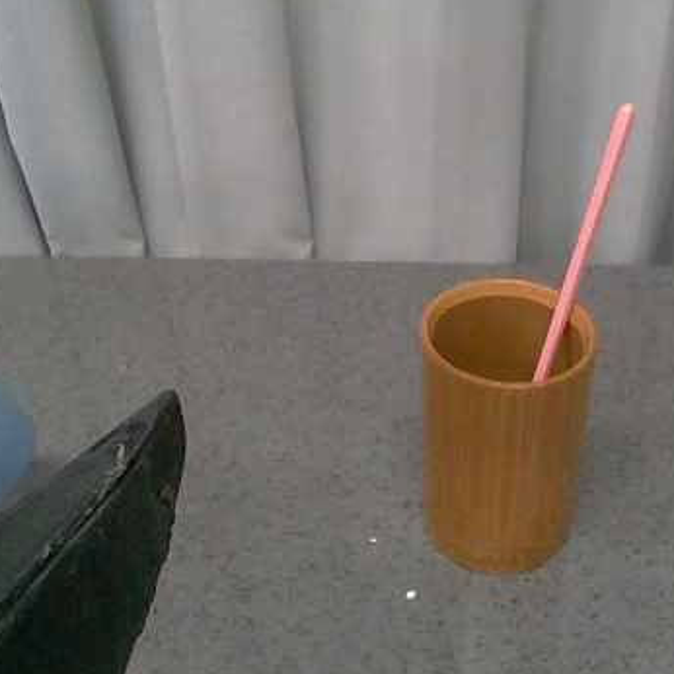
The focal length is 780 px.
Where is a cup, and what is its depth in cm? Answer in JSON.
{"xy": [503, 437], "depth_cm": 34.5}
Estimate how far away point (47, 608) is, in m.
0.07
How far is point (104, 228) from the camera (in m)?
0.64
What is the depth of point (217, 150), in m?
0.59
